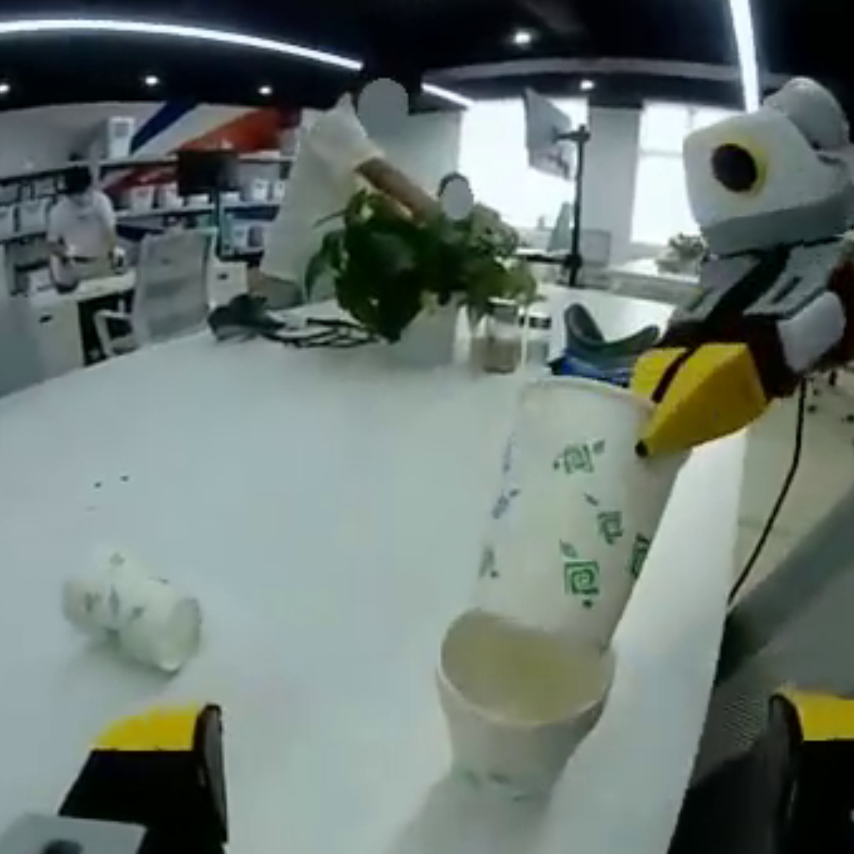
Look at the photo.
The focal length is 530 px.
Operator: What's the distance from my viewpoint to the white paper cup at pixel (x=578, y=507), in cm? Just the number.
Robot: 17.0
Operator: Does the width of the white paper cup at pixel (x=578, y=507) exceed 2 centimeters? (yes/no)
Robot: Yes
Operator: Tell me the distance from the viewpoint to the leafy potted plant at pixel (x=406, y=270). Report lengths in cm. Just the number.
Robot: 80.3
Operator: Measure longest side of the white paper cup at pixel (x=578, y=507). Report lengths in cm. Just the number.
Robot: 8.3
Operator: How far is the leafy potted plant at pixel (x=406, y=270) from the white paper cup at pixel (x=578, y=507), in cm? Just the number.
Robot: 72.4
